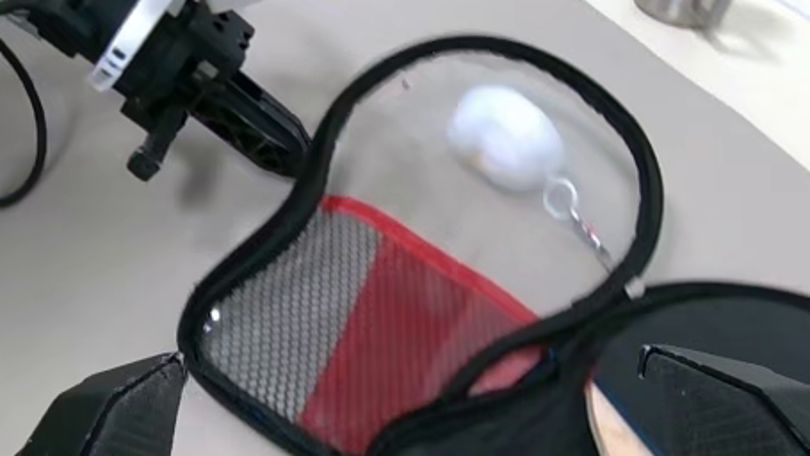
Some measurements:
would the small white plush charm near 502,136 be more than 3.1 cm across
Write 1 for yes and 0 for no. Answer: 1
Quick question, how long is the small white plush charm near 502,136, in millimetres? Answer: about 70 mm
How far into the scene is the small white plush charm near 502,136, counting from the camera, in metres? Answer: about 0.37 m
